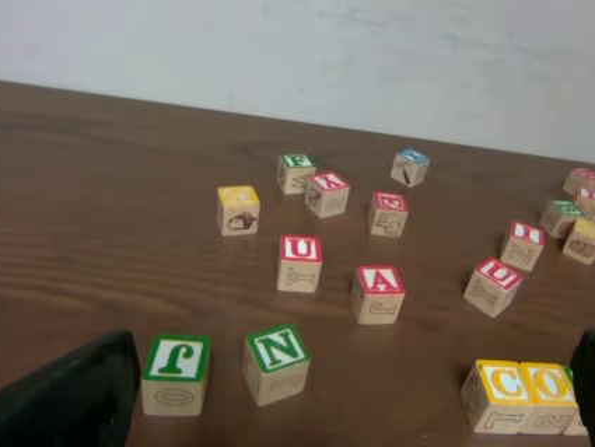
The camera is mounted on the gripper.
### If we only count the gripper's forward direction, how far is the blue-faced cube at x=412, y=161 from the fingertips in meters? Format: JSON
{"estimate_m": 0.401}

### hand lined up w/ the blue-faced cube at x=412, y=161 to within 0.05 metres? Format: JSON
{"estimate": false}

